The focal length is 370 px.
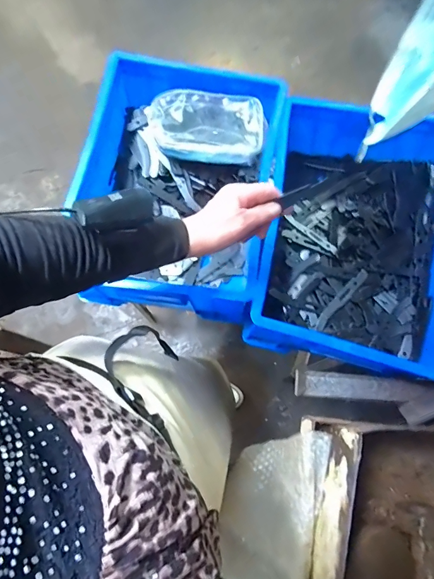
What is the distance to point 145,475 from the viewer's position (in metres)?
0.20

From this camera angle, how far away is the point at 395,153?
66.7 centimetres

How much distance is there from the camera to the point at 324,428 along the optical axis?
1.663ft

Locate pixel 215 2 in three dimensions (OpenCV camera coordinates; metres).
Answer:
(-0.006, -1.408, 1.873)

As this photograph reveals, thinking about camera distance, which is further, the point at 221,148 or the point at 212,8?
the point at 212,8

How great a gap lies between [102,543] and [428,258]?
0.62 metres

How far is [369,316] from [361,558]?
1.088 feet

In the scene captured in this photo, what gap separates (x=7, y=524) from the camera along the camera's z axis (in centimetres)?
15.1

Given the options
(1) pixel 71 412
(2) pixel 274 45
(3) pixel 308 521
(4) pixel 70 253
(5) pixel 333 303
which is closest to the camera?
(1) pixel 71 412

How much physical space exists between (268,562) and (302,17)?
2.08 meters

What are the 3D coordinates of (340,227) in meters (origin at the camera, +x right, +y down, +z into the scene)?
(0.215, -0.105, 0.642)

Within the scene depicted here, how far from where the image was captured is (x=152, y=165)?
0.69m

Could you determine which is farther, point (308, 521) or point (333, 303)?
point (333, 303)

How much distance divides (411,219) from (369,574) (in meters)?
0.53

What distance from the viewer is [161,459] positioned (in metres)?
0.22

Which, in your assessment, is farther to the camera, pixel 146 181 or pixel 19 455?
pixel 146 181

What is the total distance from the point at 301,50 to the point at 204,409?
178.3 cm

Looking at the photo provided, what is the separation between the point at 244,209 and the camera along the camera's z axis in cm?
40.8

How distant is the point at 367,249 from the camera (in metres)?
0.61

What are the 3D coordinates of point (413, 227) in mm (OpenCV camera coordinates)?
(335, -104, 631)

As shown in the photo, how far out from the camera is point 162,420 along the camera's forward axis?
34.9cm

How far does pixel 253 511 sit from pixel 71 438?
17.39 inches

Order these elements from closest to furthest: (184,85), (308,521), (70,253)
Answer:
(70,253)
(308,521)
(184,85)
